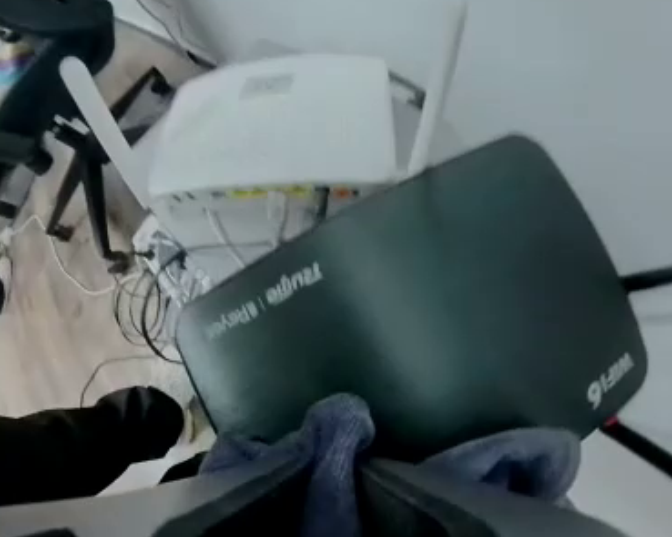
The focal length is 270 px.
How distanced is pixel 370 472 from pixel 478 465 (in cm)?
5.4

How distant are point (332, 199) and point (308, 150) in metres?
0.036

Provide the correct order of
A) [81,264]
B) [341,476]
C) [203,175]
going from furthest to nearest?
[81,264] > [203,175] > [341,476]

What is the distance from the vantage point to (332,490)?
0.077m

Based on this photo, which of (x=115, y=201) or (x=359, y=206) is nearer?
(x=359, y=206)

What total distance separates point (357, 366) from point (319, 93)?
18.7 cm

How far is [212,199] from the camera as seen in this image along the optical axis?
195 mm

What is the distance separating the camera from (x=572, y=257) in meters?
0.134

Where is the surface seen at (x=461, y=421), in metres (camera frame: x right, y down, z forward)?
(0.064, 0.074, 0.117)

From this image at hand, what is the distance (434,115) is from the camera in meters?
0.125

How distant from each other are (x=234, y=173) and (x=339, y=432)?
6.73 inches

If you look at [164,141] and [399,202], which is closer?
[399,202]

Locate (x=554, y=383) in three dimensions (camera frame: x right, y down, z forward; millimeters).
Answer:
(119, 57, 117)

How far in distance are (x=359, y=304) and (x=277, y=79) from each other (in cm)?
18.5

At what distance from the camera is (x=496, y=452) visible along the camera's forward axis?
94mm

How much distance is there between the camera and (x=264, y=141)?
183 mm

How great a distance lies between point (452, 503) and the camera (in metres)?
0.057

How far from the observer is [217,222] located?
208 mm

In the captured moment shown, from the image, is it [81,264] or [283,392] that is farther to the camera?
[81,264]

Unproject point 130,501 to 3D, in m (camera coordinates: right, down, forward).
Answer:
(-0.057, 0.060, 0.046)

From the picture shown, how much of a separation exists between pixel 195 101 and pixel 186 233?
112 millimetres

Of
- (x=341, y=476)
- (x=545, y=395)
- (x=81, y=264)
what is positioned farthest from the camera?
(x=81, y=264)

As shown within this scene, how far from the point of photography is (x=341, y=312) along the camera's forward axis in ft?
0.448
